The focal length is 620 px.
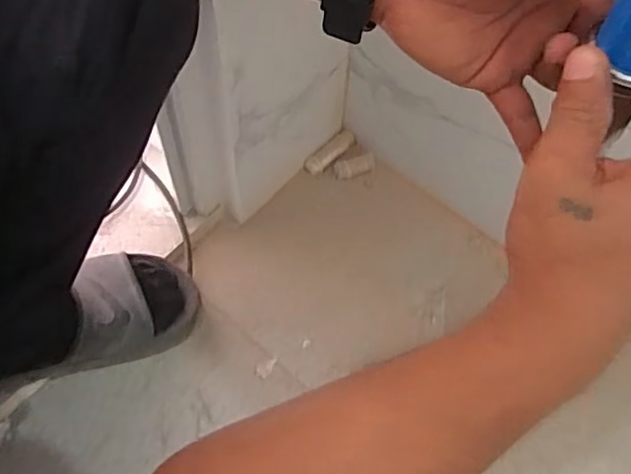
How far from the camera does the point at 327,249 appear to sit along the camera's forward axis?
0.738 meters

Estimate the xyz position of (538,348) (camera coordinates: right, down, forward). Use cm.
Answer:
(9.2, 4.4, 26.1)

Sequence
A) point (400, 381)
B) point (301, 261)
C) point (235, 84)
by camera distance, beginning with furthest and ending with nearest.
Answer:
point (301, 261) → point (235, 84) → point (400, 381)

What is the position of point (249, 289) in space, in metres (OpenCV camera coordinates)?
(-0.073, 0.053, 0.706)

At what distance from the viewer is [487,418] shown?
266mm

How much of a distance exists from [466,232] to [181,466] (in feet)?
1.585

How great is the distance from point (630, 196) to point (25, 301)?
45.2 cm

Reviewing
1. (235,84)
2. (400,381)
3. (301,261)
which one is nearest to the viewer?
(400,381)

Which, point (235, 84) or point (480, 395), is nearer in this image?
point (480, 395)

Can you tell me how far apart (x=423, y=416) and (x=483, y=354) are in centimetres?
3.7

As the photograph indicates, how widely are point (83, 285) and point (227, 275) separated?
0.155 metres

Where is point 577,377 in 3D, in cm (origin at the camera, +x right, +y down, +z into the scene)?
(10.8, 5.6, 26.3)

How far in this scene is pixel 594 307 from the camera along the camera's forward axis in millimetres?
253

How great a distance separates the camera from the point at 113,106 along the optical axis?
14.73 inches

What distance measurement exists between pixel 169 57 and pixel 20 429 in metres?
0.419

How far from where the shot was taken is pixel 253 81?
1.850 feet

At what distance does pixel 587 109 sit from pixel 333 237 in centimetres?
50.4

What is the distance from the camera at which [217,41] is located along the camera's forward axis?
48.4 cm

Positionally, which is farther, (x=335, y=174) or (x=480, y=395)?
(x=335, y=174)

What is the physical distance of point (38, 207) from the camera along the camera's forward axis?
16.40 inches

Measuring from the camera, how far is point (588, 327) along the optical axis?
256mm

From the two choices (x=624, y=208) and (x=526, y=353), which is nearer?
(x=624, y=208)

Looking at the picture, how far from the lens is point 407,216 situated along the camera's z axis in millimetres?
750
